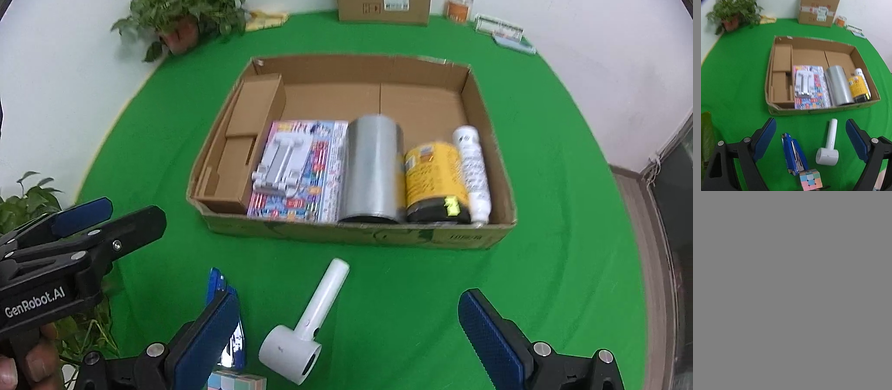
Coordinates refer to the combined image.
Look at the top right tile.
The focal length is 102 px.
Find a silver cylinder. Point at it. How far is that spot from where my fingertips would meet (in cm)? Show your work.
Where the fingertips would meet: at (809, 116), depth ≈ 13.1 cm
Silver cylinder: at (839, 85), depth ≈ 33.7 cm
Forward = object depth − fingertip depth = 33.7 − 13.1 = 20.6 cm
Right of the fingertips ≈ 9.9 cm
Down from the fingertips ≈ -5.0 cm
Straight-line distance = √(forward² + right² + down²) = √(20.6² + 9.9² + (-5.0)²) = 23.4 cm
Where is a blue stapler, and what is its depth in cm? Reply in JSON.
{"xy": [793, 155], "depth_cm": 24.4}
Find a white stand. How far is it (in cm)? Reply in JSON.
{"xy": [803, 82], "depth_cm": 34.0}
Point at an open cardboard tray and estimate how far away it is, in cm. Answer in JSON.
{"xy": [823, 109], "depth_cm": 31.5}
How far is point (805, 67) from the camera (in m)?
0.40
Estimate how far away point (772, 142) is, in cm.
28.2
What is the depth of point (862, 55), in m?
0.61
